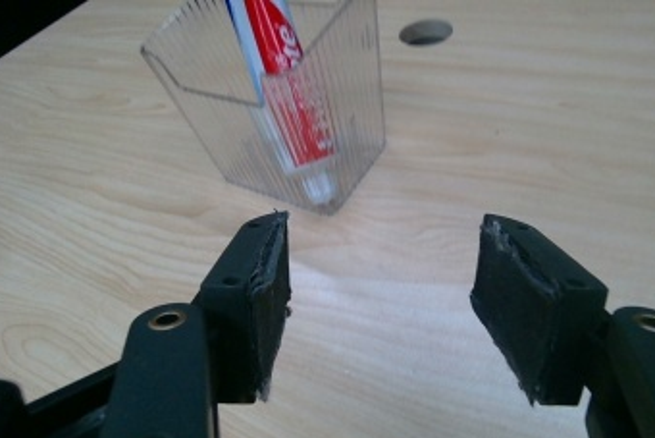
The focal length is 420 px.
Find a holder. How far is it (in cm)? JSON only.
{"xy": [274, 124], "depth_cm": 21.7}
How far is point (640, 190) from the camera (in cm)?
24.0
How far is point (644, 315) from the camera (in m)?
0.07
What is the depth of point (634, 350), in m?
0.06
